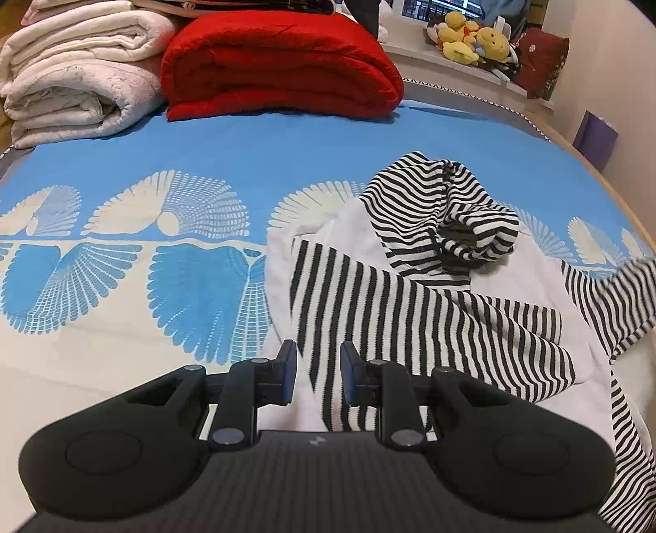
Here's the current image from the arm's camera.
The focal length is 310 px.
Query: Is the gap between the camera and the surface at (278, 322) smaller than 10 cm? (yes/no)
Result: no
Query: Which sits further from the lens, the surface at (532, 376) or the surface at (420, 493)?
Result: The surface at (532, 376) is deeper.
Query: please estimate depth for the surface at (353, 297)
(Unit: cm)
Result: Looks like 32.5 cm.
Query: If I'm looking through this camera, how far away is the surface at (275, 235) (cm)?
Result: 37.7 cm, roughly.
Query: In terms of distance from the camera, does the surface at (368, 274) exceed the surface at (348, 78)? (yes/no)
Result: no
